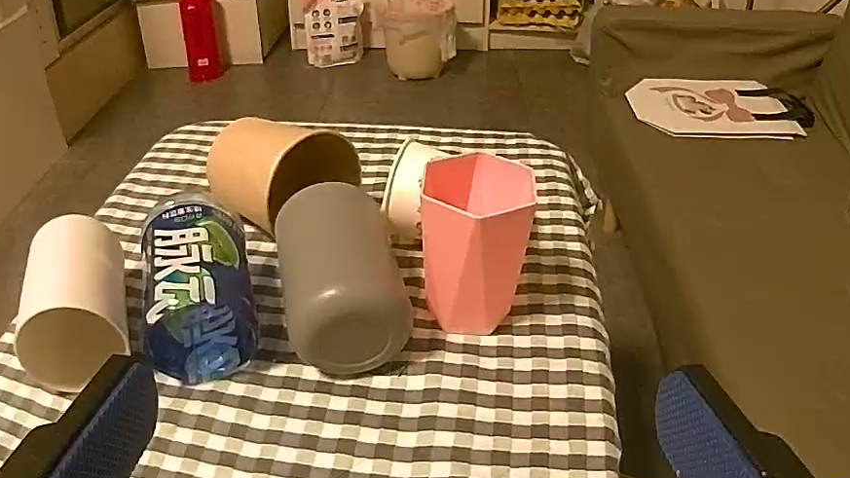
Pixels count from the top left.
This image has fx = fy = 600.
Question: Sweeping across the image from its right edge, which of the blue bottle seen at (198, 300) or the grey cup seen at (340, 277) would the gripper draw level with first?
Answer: the grey cup

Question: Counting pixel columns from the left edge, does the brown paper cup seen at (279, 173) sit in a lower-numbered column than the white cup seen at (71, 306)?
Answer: no

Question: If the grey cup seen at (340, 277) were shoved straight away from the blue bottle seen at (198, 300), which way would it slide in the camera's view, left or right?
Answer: right

